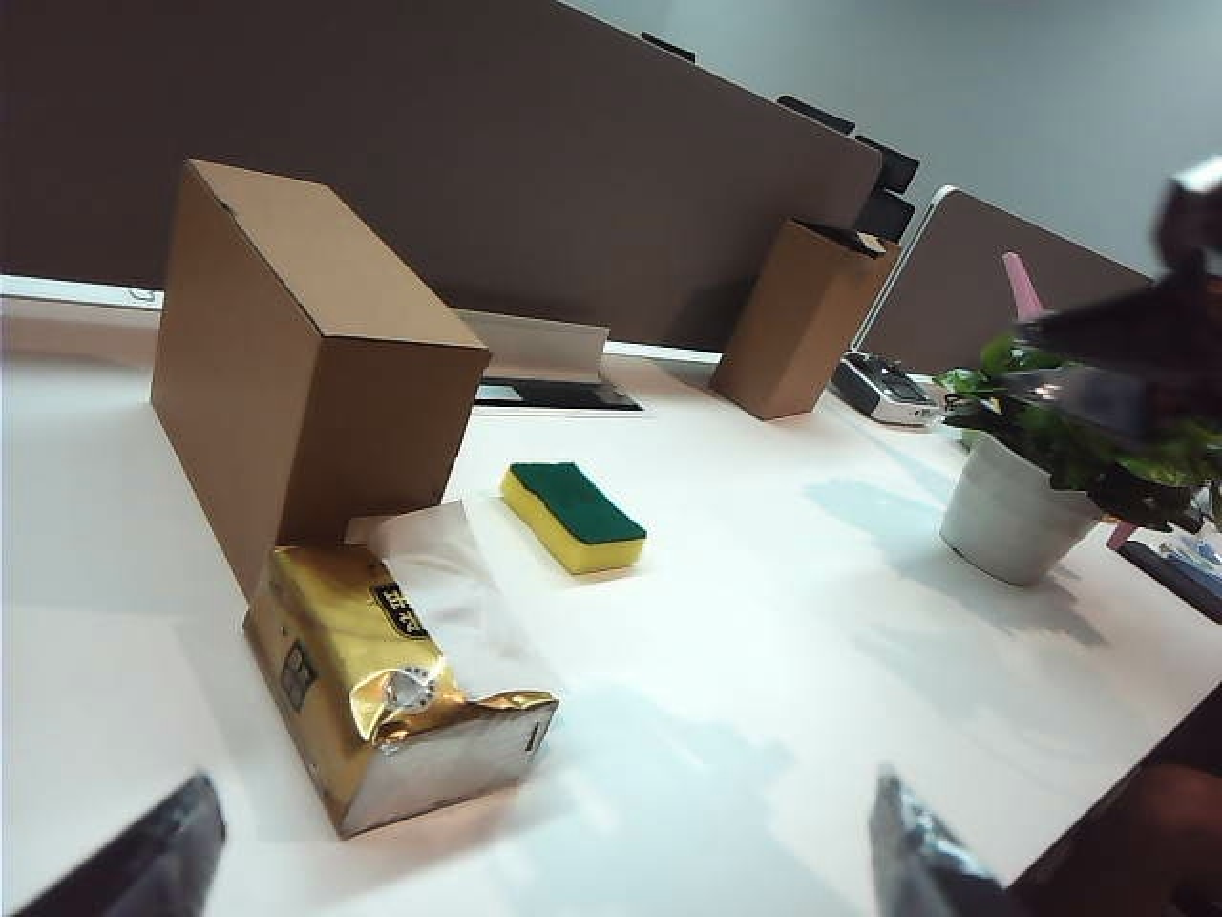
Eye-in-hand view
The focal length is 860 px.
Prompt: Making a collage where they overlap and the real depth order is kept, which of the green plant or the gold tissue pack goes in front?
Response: The gold tissue pack.

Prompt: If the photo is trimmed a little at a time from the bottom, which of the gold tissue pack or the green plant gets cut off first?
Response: The gold tissue pack.

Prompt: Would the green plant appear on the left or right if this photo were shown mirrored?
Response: Left.

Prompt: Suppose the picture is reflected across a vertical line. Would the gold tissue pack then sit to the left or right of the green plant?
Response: Right.

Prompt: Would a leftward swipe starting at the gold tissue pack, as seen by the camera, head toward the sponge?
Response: No.

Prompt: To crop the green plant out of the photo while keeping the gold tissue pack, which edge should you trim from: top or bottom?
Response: Top.

